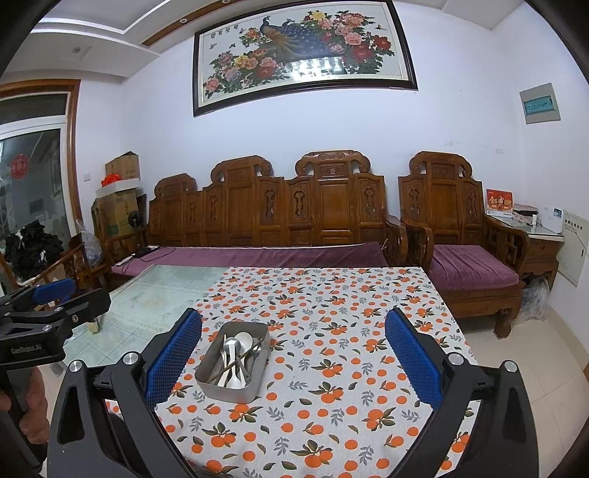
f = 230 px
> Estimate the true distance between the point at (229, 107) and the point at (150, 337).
171.5 centimeters
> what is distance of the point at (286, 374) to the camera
43.2 centimeters
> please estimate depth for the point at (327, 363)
45.5 centimeters
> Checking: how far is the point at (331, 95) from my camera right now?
134.1 centimeters
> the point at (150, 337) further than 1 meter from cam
nope
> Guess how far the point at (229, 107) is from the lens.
152.8 centimeters
